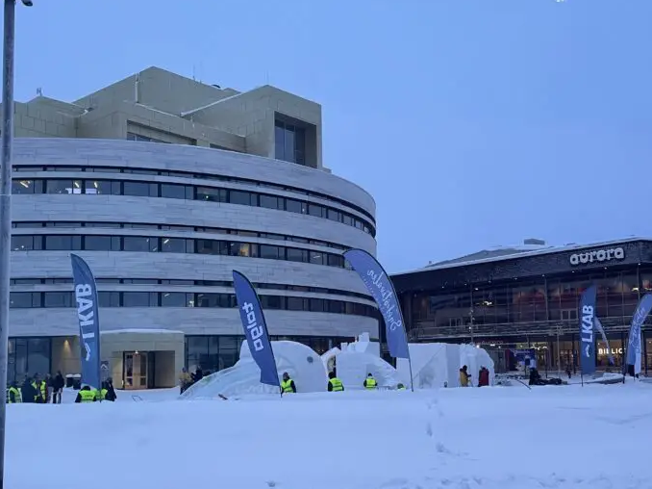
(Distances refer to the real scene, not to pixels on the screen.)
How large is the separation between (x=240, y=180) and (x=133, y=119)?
9551 mm

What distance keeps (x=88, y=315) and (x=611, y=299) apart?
6184cm

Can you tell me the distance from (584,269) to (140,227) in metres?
43.3

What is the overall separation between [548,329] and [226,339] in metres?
35.8

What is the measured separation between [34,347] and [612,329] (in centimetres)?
5108

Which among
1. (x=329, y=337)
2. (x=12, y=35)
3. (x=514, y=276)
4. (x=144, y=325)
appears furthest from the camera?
(x=514, y=276)

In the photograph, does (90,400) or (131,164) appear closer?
(90,400)

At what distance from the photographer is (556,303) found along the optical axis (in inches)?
2991

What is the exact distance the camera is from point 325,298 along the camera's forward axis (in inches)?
2336

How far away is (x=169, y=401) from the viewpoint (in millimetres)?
15974

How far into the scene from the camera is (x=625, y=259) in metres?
68.8

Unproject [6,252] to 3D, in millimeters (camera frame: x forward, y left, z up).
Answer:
(10610, 4652, -116)

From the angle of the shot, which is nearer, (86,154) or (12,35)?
(12,35)

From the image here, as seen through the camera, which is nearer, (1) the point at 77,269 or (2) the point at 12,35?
(2) the point at 12,35

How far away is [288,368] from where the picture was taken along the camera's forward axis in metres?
26.3

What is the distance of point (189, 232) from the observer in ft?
174

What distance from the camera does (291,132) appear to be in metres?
67.3

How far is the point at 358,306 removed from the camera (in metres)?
64.2

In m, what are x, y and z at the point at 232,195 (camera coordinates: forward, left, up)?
(55.59, 7.04, 3.62)

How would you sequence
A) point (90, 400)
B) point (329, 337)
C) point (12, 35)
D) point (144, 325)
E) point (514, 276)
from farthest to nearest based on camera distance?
point (514, 276) > point (329, 337) > point (144, 325) > point (90, 400) > point (12, 35)

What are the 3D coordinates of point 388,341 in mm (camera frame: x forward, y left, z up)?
(22548, -1910, -2947)

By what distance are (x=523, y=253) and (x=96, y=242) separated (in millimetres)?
44699

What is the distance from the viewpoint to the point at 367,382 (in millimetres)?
24186
